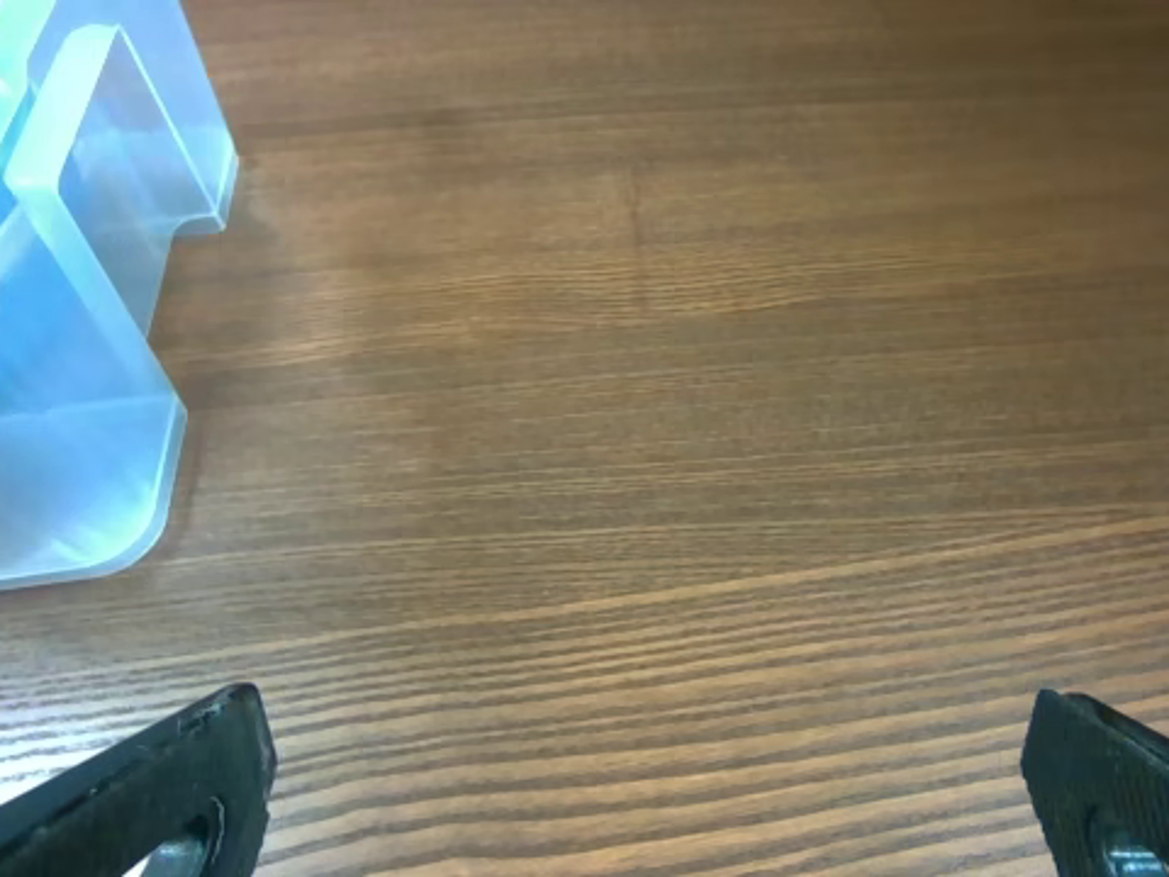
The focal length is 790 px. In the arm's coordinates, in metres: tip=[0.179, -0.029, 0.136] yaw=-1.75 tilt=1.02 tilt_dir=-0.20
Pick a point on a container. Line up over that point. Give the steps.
Container: pixel (66, 166)
Spot straight below the gripper: (649, 860)
Error right in the image ≈ -0.180 m
Error up in the image ≈ 0.176 m
Image right, in the arm's axes = (cos(yaw), sin(yaw)) = (cos(-1.75), sin(-1.75)) = (-0.178, -0.984)
Image up, in the arm's axes = (-sin(yaw), cos(yaw)) = (0.984, -0.178)
Move = error right × image right + error up × image up = -0.180 × (-0.178, -0.984) + 0.176 × (0.984, -0.178) = (0.205, 0.146) m
Goal = tip + move = (0.179, -0.029) + (0.205, 0.146) = (0.384, 0.117) m
Distance to move = √(0.205² + 0.146²) = 0.252 m
Lined up before moving (within 0.02 m)? 0.252 ≥ 0.02, so no
